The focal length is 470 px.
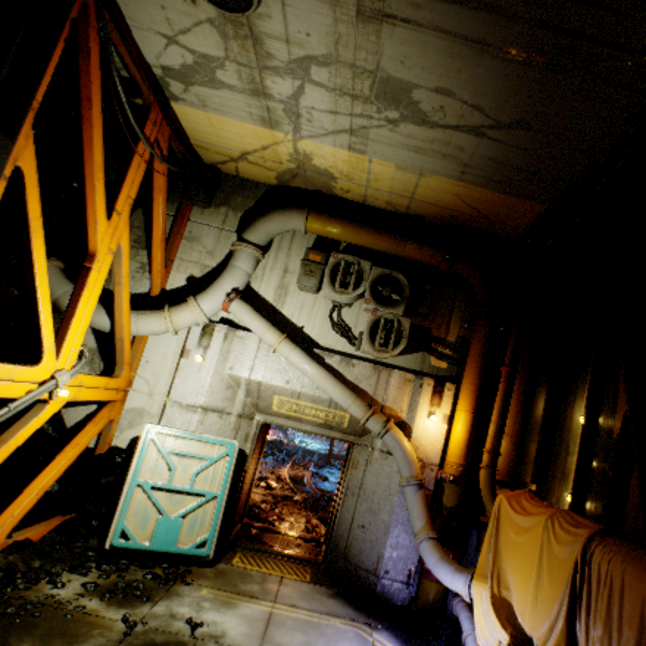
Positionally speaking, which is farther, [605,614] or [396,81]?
[396,81]

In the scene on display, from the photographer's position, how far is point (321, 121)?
23.8ft

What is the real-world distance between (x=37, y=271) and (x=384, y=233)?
222 inches

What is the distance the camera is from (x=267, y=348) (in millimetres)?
9170

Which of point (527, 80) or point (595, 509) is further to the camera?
point (595, 509)

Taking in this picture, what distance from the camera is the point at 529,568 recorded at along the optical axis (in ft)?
19.3

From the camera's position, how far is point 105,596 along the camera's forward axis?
638cm

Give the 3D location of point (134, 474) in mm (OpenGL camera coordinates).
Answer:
(-2995, -2468, -8005)

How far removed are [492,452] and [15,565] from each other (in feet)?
23.1

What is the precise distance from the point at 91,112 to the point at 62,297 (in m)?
3.58

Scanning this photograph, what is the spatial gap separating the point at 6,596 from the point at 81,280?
158 inches

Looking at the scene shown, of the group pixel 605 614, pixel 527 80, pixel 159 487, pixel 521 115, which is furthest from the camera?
pixel 159 487

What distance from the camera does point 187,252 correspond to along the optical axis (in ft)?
32.3

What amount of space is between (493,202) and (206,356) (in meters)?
5.89

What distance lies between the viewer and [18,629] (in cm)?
538

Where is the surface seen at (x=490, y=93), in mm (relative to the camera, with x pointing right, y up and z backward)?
(2057, 2784, -5565)

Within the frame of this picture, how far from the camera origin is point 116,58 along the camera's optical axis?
7.32 m

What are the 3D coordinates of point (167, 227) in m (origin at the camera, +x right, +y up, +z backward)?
(-3.07, 1.92, -9.96)

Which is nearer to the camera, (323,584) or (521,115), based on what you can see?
(521,115)

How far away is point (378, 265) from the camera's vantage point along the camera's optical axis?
31.8 feet

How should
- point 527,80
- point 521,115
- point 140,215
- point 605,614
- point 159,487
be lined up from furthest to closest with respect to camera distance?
point 140,215
point 159,487
point 521,115
point 527,80
point 605,614

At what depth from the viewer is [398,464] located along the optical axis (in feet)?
27.5

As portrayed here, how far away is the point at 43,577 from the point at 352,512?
4846mm
